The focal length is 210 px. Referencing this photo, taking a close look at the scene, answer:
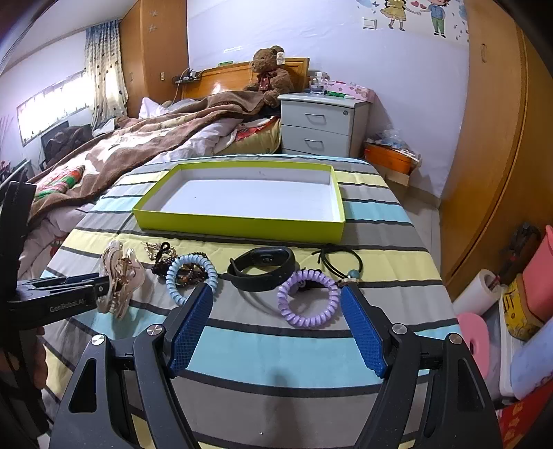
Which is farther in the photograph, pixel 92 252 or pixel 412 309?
pixel 92 252

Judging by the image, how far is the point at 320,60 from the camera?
3.499 ft

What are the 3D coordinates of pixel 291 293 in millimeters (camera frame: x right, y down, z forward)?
(15, 55, 187)

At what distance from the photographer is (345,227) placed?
25.9cm

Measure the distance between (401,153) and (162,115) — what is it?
1.595 metres

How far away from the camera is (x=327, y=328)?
0.163 m

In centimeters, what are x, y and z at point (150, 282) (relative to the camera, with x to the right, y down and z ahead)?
(-13.5, 5.4, 19.8)

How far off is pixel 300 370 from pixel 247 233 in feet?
0.508

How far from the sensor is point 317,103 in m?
0.864

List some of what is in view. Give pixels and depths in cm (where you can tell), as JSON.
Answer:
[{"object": "brown blanket", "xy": [138, 138], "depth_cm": 93.1}, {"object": "purple coil hair tie", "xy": [308, 299]}, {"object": "bead", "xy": [342, 261], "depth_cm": 21.8}, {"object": "black fitness band", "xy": [264, 268]}, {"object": "dark beaded bracelet", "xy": [188, 271]}]

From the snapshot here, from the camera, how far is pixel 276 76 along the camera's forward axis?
3.293ft

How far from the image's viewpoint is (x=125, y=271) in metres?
0.170

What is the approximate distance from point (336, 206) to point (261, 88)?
1.166 meters

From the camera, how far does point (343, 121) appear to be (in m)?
0.850

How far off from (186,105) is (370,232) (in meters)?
1.459

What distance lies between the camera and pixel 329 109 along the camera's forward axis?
849mm

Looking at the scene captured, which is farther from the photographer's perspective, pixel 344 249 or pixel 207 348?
pixel 344 249

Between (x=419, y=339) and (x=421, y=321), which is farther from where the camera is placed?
(x=421, y=321)
